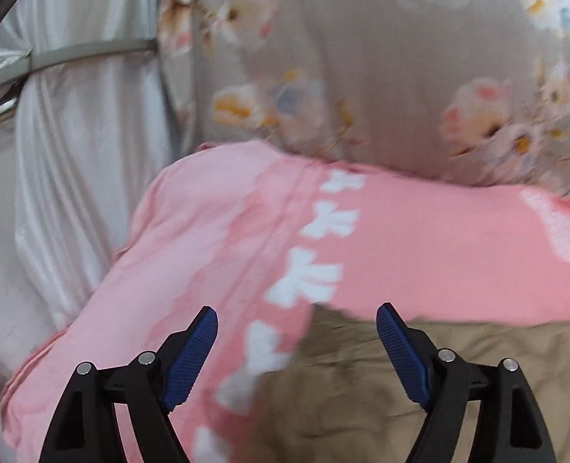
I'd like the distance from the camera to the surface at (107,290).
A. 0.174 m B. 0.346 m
B
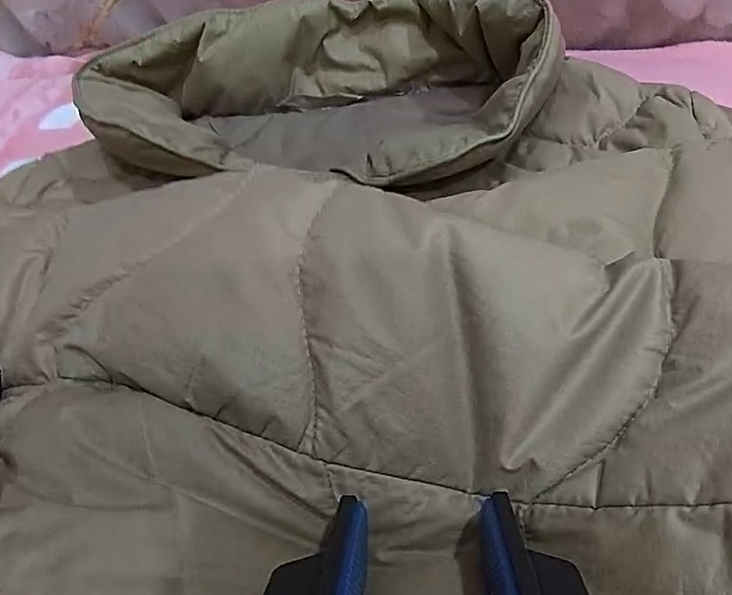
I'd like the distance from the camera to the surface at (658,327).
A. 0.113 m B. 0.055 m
A
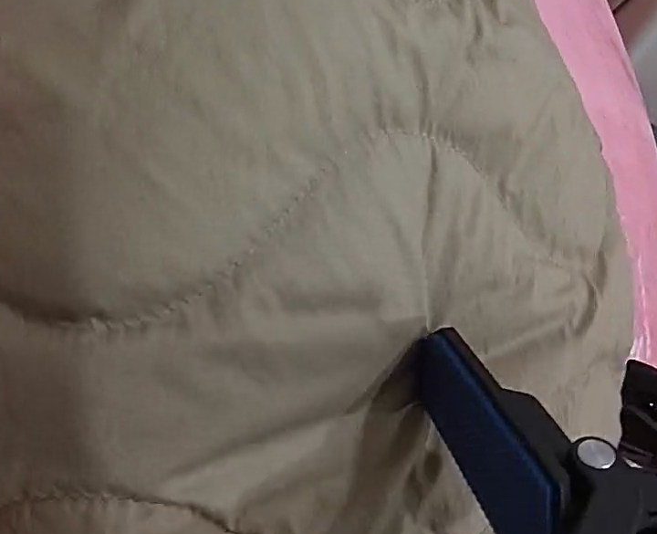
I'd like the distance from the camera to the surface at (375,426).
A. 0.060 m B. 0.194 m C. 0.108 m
C
